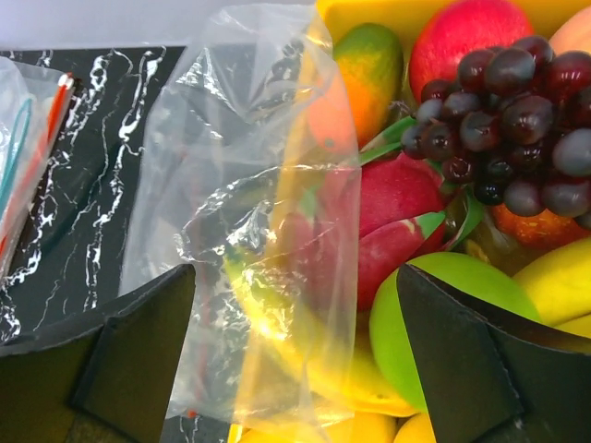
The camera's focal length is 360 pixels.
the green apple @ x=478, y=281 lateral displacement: Right by 8 cm.
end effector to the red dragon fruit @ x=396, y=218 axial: 5 cm.
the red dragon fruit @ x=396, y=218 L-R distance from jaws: Right by 6 cm.
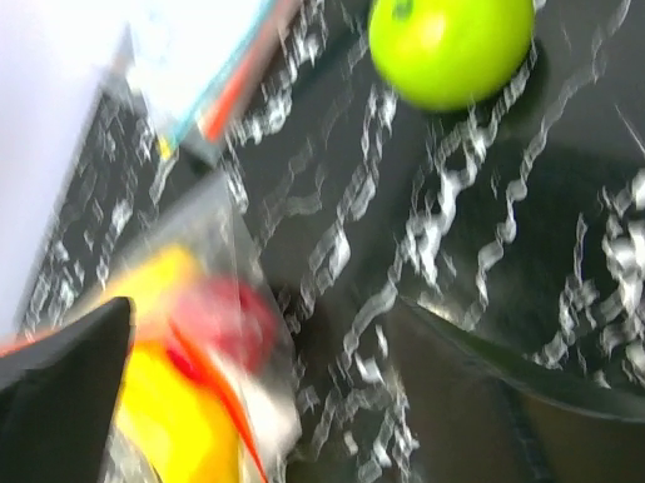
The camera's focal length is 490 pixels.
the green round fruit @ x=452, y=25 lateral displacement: Right by 9 cm.
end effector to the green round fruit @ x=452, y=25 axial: 15 cm.
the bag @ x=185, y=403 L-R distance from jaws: Left by 5 cm.
